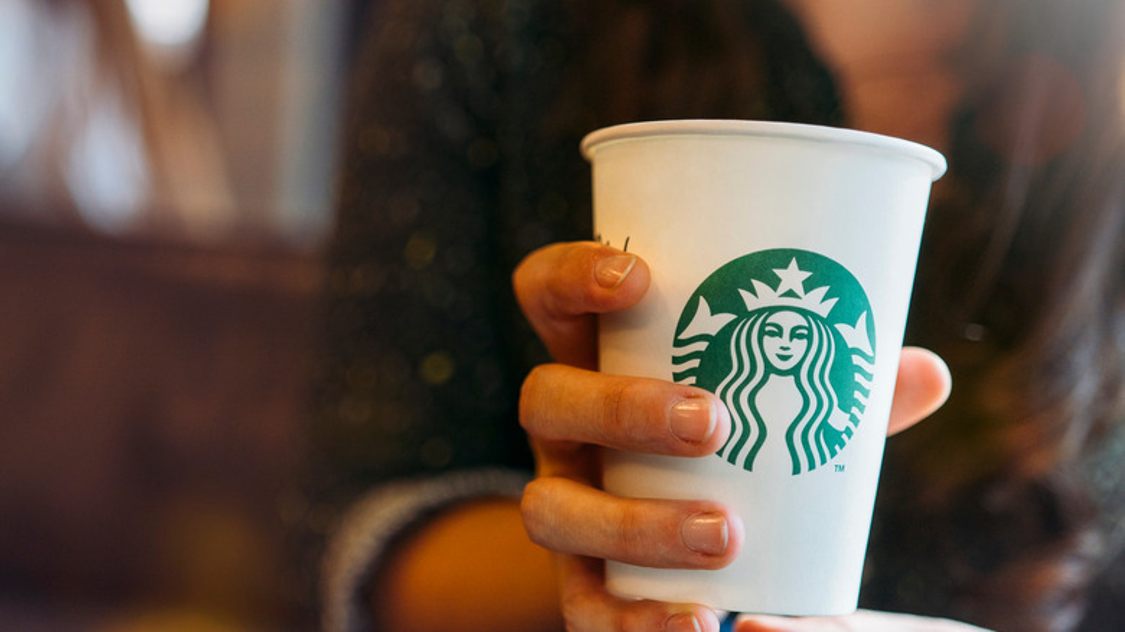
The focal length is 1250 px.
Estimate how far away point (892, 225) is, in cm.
32.3
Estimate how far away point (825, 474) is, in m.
0.324
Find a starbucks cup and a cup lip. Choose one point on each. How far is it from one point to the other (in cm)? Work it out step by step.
Starbucks cup: at (765, 336), depth ~ 31.2 cm
Cup lip: at (766, 130), depth ~ 30.9 cm
Offset in the image plane ~ 5.1 cm
Depth offset = 31.2 - 30.9 = 0.3 cm
Straight-line distance = sqrt(offset in the image plane**2 + depth offset**2) = sqrt(5.1**2 + 0.3**2) = 5.1 cm
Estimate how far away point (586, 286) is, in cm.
32.9
